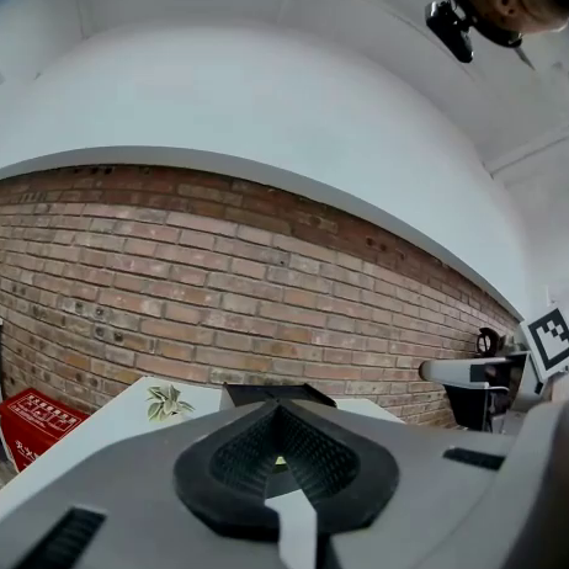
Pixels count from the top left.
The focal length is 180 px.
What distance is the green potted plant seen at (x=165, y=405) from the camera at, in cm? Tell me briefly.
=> Estimated at 28 centimetres.
